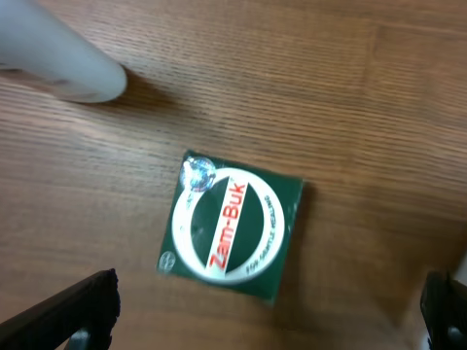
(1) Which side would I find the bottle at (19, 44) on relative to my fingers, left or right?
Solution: left
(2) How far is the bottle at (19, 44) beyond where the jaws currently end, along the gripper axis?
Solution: 0.047 m
